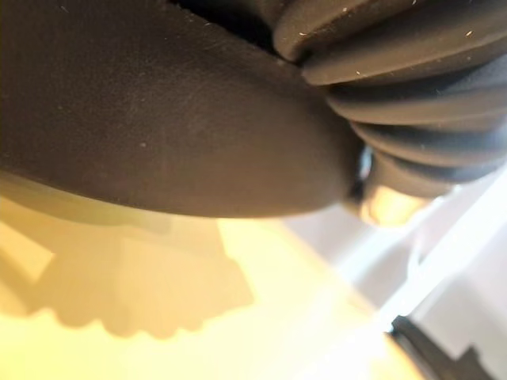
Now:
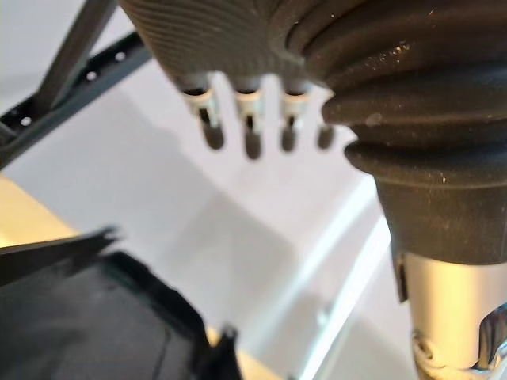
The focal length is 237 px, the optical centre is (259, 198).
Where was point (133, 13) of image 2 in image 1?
moved
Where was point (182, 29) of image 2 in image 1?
moved
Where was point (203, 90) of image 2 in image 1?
on the gripper
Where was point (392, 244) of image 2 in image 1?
on the gripper
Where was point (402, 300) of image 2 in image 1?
on the gripper
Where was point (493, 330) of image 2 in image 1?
on the gripper
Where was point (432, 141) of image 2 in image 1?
on the gripper
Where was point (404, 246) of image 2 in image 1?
on the gripper
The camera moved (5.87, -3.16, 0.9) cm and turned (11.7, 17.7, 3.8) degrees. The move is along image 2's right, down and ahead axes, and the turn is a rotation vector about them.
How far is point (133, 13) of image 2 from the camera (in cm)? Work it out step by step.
Match in image 1: it moved, so can't triangulate
Depth ≈ 7.3 cm
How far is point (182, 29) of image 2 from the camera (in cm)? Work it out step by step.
Match in image 1: it moved, so can't triangulate
Depth ≈ 7.6 cm
